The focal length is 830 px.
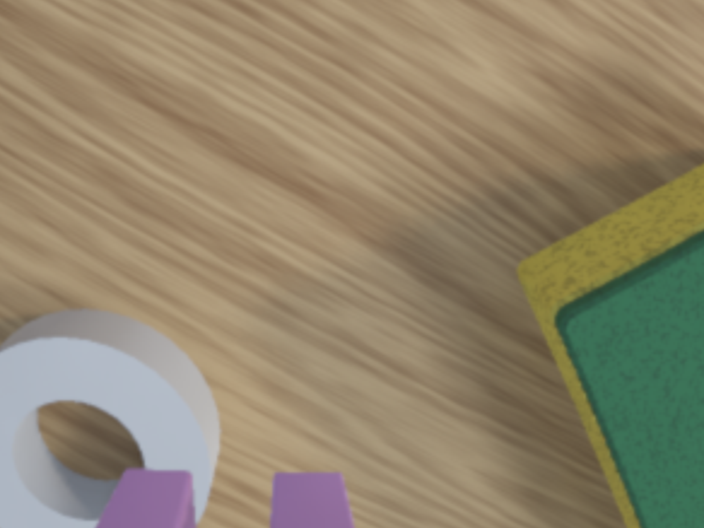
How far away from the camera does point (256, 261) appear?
0.187 metres

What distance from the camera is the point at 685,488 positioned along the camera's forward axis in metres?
0.164

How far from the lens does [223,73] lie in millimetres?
175

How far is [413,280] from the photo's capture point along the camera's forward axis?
0.190 meters

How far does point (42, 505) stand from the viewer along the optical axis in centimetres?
18.2
